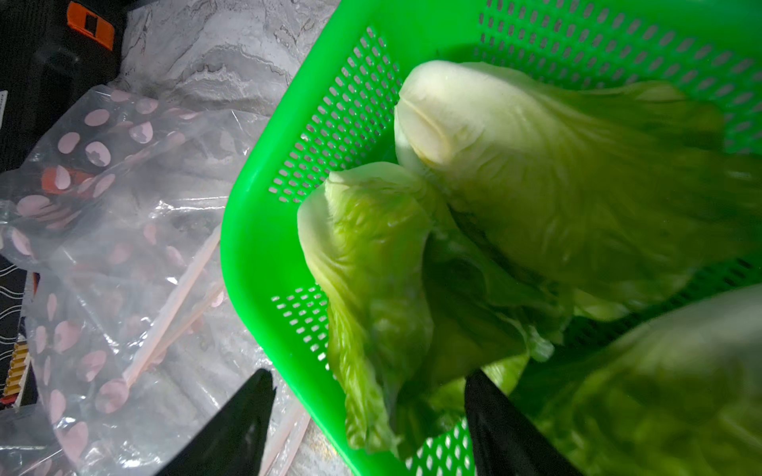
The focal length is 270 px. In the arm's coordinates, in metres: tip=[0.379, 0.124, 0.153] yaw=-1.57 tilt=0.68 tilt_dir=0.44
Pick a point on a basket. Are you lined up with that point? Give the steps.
Basket: pixel (243, 255)
Where the gripper would land if lowered straight down: (380, 374)
Gap right in the picture: about -0.108 m
Gap up in the picture: about 0.048 m
Picture right, in the arm's axes = (cos(yaw), sin(yaw)) = (cos(-1.57), sin(-1.57)) = (0.001, -1.000)
Picture up, in the arm's axes = (-sin(yaw), cos(yaw)) = (1.000, 0.001)
Move = gap right * picture right + gap up * picture up = -0.108 * (0.001, -1.000) + 0.048 * (1.000, 0.001) = (0.048, 0.108) m
Goal = tip + move = (0.379, 0.124) + (0.048, 0.108) = (0.427, 0.232) m
Length of the move = sqrt(0.048^2 + 0.108^2) = 0.118 m
Lined up (within 0.02 m)? 0.118 >= 0.02, so no
